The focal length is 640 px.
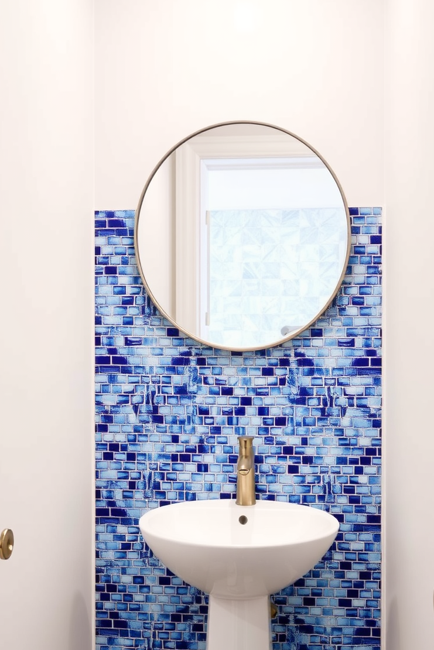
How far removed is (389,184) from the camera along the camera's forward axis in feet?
5.82

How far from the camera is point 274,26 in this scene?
1915 mm

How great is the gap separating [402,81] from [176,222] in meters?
0.72

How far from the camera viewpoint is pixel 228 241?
1.88m

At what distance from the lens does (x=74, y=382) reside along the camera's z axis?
5.67 feet

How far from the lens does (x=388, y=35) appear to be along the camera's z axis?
1.80 metres

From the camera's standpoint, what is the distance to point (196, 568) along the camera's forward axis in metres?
1.43

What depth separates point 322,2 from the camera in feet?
6.24

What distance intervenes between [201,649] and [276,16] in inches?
73.4

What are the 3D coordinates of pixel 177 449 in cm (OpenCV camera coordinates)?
(-12, 37, 187)

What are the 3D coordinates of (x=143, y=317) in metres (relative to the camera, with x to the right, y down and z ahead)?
(-0.22, -0.02, 1.91)

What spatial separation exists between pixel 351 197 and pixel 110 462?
1052 millimetres

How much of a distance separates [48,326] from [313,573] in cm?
102

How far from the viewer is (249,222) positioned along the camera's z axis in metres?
1.87

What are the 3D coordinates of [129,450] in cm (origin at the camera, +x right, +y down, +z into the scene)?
(-26, 37, 189)

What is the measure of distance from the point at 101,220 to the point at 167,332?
39 cm

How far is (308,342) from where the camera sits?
185 centimetres

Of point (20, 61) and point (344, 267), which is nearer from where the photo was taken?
point (20, 61)

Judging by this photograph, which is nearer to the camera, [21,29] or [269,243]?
[21,29]

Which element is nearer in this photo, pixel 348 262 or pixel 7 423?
pixel 7 423

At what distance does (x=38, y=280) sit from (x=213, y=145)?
2.31 ft
